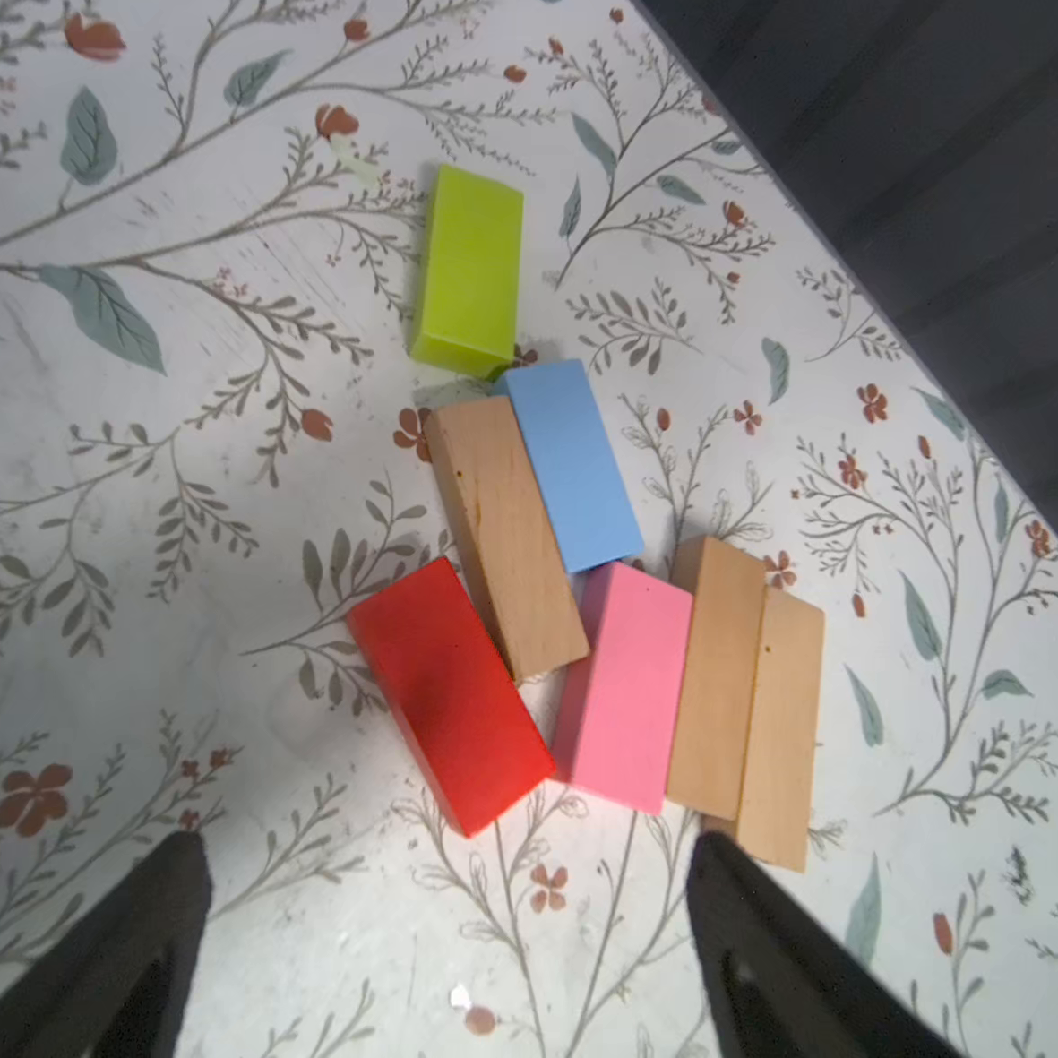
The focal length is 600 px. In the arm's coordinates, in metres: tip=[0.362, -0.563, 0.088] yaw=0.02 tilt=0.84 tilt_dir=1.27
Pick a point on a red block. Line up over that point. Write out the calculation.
Red block: at (436, 664)
Where the gripper would land: (362, 810)
Offset right in the image ≈ 0.015 m
Offset up in the image ≈ 0.033 m
Image right, in the arm's axes = (cos(yaw), sin(yaw)) = (cos(0.02), sin(0.02)) = (1.000, 0.020)
Image up, in the arm's axes = (-sin(yaw), cos(yaw)) = (-0.020, 1.000)
Move = offset right · image right + offset up · image up = 0.015 · (1.000, 0.020) + 0.033 · (-0.020, 1.000) = (0.014, 0.033) m
Target = tip + move = (0.362, -0.563) + (0.014, 0.033) = (0.376, -0.530) m
Distance to move = √(0.014² + 0.033²) = 0.036 m
Lined up to begin with (within 0.02 m)? 0.036 ≥ 0.02, so no
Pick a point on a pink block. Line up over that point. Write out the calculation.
Pink block: at (621, 686)
Where the gripper would land: (362, 810)
Offset right in the image ≈ 0.069 m
Offset up in the image ≈ 0.029 m
Image right, in the arm's axes = (cos(yaw), sin(yaw)) = (cos(0.02), sin(0.02)) = (1.000, 0.020)
Image up, in the arm's axes = (-sin(yaw), cos(yaw)) = (-0.020, 1.000)
Move = offset right · image right + offset up · image up = 0.069 · (1.000, 0.020) + 0.029 · (-0.020, 1.000) = (0.068, 0.030) m
Target = tip + move = (0.362, -0.563) + (0.068, 0.030) = (0.430, -0.533) m
Distance to move = √(0.068² + 0.030²) = 0.074 m
Lined up to begin with (within 0.02 m)? 0.074 ≥ 0.02, so no
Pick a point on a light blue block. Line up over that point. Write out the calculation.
Light blue block: at (591, 514)
Where the gripper would land: (362, 810)
Offset right in the image ≈ 0.063 m
Offset up in the image ≈ 0.075 m
Image right, in the arm's axes = (cos(yaw), sin(yaw)) = (cos(0.02), sin(0.02)) = (1.000, 0.020)
Image up, in the arm's axes = (-sin(yaw), cos(yaw)) = (-0.020, 1.000)
Move = offset right · image right + offset up · image up = 0.063 · (1.000, 0.020) + 0.075 · (-0.020, 1.000) = (0.061, 0.076) m
Target = tip + move = (0.362, -0.563) + (0.061, 0.076) = (0.423, -0.487) m
Distance to move = √(0.061² + 0.076²) = 0.097 m
Lined up to begin with (within 0.02 m)? 0.097 ≥ 0.02, so no
